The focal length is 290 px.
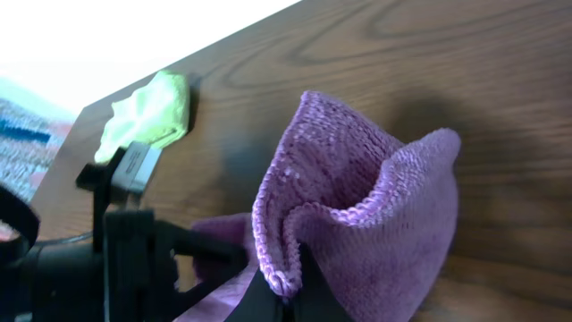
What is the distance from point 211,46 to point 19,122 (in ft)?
2.57

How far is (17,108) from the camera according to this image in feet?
2.84

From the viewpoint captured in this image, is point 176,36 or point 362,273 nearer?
point 362,273

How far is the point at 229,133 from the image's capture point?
33.9 cm

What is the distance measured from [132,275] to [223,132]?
0.711 ft

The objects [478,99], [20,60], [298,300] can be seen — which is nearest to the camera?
[298,300]

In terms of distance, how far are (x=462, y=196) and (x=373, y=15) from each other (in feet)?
0.68

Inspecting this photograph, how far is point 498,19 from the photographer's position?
8.36 inches

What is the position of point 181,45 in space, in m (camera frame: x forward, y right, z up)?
(0.530, -0.186, 0.210)

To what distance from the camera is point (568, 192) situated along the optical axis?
147 millimetres

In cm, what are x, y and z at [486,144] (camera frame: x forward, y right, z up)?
(17.9, 12.6, 0.9)

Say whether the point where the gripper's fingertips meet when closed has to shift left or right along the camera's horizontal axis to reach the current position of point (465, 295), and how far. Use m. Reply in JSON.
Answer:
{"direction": "right", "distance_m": 0.096}

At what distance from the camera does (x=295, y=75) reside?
31.9cm

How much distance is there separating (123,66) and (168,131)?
0.34 metres

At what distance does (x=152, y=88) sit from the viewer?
0.43 meters

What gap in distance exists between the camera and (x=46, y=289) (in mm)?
148

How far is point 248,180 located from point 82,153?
52.0 cm

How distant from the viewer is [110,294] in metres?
0.14

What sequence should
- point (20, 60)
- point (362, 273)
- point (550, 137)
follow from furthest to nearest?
1. point (20, 60)
2. point (550, 137)
3. point (362, 273)

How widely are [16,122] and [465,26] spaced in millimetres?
1146

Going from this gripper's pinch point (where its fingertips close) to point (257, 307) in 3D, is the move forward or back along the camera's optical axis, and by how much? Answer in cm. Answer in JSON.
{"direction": "back", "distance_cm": 3.4}

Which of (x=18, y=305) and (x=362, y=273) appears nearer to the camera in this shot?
(x=362, y=273)

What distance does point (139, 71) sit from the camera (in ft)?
2.04

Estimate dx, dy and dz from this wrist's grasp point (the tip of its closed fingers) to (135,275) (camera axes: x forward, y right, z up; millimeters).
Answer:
(59, -79, -27)

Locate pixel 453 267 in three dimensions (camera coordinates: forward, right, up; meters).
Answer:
(0.160, 0.095, -0.060)

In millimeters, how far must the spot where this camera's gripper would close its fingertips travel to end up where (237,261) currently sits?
142

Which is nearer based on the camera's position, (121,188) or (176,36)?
(121,188)
